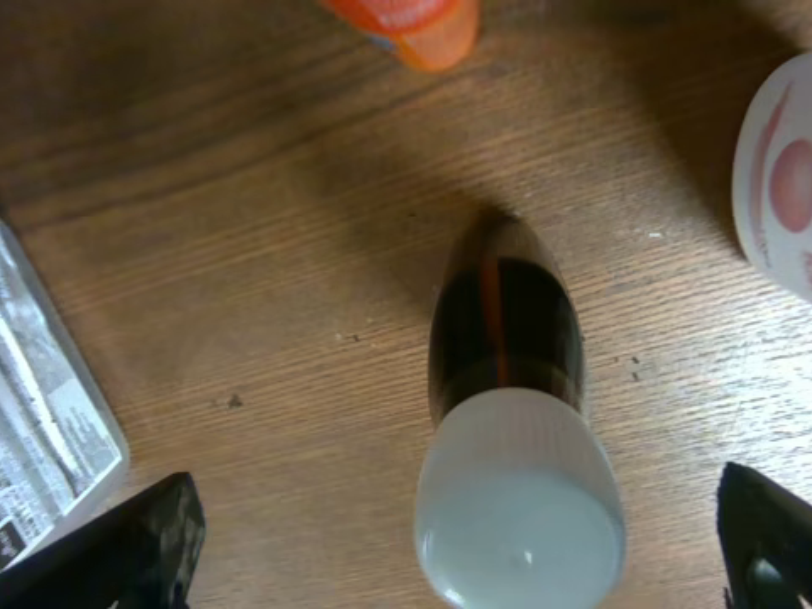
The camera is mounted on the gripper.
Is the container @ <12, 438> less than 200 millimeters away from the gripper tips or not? Yes.
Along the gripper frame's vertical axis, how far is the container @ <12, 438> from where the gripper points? 29 millimeters down.
